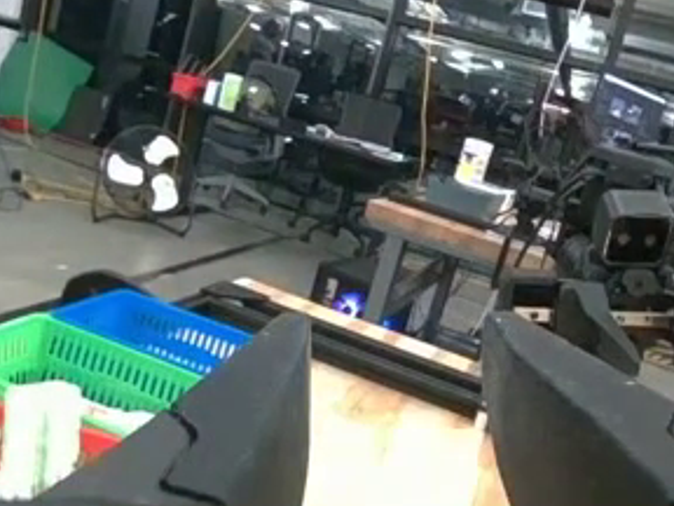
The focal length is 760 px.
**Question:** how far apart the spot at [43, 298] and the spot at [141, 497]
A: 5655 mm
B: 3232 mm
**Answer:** B

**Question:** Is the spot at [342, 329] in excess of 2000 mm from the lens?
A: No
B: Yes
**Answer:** A

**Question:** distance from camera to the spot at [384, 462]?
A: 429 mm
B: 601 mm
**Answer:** B

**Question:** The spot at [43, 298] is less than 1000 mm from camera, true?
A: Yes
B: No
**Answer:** B

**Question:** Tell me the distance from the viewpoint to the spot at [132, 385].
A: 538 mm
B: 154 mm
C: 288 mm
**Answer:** A

